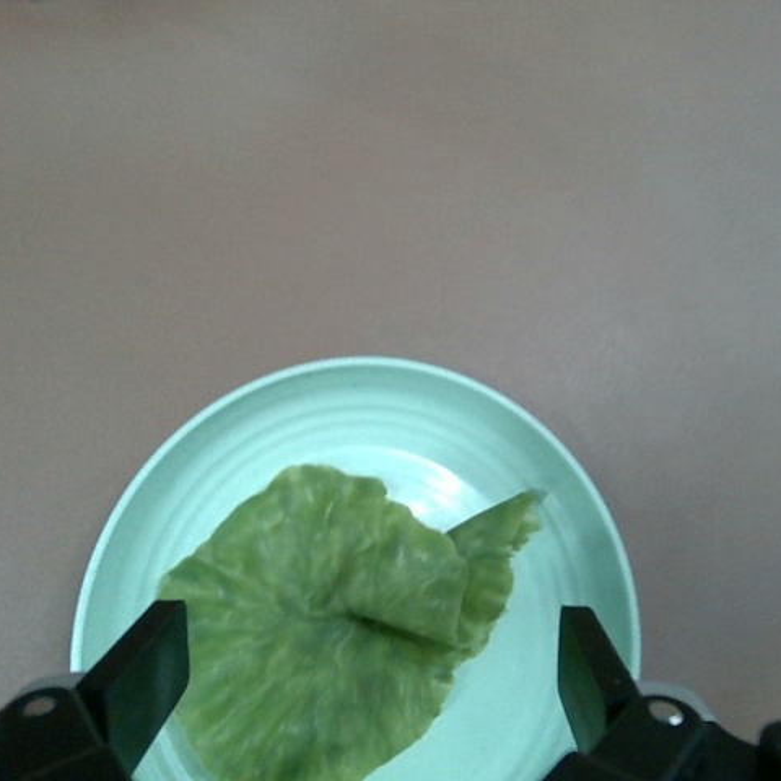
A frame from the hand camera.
- jaw tip to the lettuce at 344,637 distance: 74 millimetres
- remaining stroke from the jaw tips to the mint plate at 362,376: 102 millimetres
- the mint plate at 362,376 horizontal offset from tool tip: 11 millimetres to the left
- up-down alignment to the mint plate at 362,376, tool frame: 62 millimetres up
